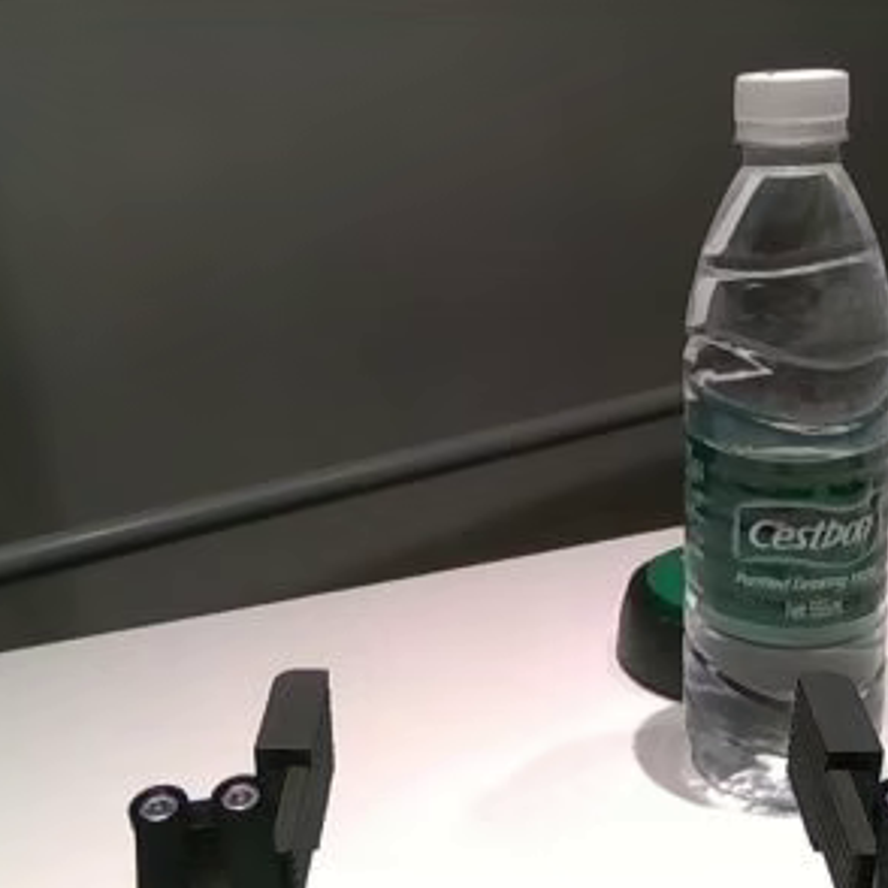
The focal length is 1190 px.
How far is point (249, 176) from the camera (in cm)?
90.3
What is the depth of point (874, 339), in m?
0.338
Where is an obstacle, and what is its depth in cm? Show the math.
Pixel: (786, 493)
Edges: (781, 814), (796, 71)
Apparent size = √((796 − 781)² + (814 − 71)²) = 743 px
True size ≈ 22.7 cm
Depth = focal length × true size / apparent size = 1190 × 22.7 / 743 = 36.4 cm
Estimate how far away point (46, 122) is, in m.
0.829
